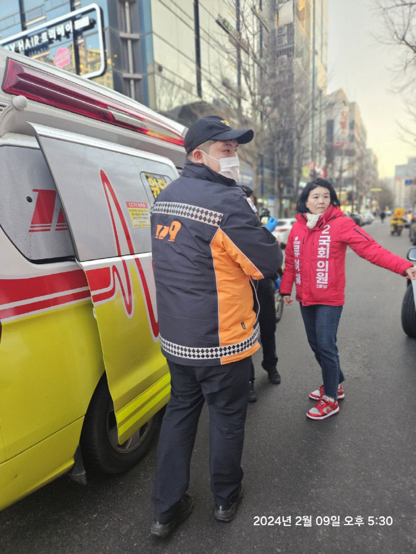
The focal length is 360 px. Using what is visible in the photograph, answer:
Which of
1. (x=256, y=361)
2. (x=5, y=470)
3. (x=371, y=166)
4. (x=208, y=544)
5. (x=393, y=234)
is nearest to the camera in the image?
(x=5, y=470)

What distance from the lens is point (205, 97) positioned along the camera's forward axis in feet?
56.2

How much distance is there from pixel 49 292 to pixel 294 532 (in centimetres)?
176

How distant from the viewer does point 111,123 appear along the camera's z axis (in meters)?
2.38

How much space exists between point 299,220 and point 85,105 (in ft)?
5.94

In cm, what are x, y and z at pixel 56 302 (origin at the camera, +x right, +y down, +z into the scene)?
(-72, 12, 173)

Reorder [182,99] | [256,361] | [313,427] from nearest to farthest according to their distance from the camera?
1. [313,427]
2. [256,361]
3. [182,99]

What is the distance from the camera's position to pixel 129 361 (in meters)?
2.15

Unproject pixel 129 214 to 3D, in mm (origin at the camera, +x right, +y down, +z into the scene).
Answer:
(-508, -404, 2338)

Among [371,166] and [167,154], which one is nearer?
[167,154]

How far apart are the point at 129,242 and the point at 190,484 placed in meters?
1.57

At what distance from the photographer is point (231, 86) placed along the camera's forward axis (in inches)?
596

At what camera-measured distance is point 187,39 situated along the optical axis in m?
16.0

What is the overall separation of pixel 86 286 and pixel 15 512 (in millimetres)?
1395

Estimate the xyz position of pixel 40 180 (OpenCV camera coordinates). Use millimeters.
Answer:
(-844, -484, 1826)

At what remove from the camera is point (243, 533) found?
6.27 ft

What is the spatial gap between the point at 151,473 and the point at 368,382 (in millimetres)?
2295

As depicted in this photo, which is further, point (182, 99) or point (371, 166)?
point (371, 166)

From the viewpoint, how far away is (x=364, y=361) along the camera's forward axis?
13.4 feet

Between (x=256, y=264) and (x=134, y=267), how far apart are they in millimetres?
883

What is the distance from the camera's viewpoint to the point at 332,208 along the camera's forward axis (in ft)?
9.34

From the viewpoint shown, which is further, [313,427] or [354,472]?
[313,427]

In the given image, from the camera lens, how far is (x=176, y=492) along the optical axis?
1901 millimetres
